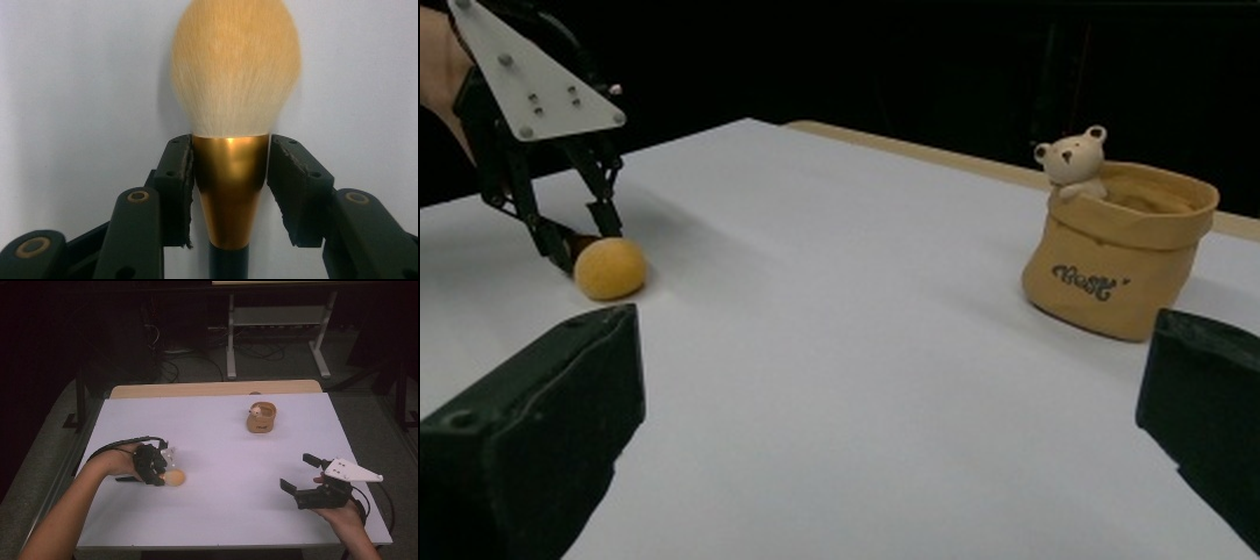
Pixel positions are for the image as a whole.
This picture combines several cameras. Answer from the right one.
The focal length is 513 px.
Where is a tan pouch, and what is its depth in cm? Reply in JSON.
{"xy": [1119, 250], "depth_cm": 25.3}
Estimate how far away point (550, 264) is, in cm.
38.5
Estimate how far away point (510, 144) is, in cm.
31.7
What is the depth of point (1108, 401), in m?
0.240
